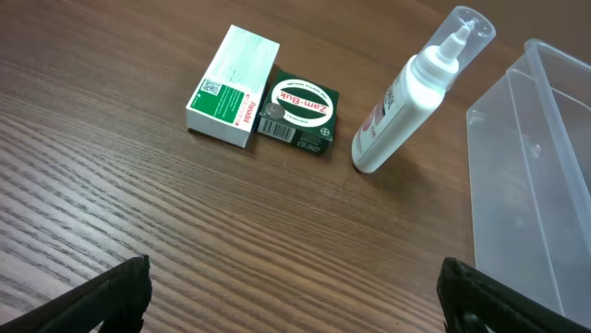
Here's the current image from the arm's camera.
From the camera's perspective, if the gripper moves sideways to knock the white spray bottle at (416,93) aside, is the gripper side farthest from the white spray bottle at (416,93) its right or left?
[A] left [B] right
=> [A] left
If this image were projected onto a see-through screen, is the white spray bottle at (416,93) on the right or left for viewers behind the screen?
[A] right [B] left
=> [B] left
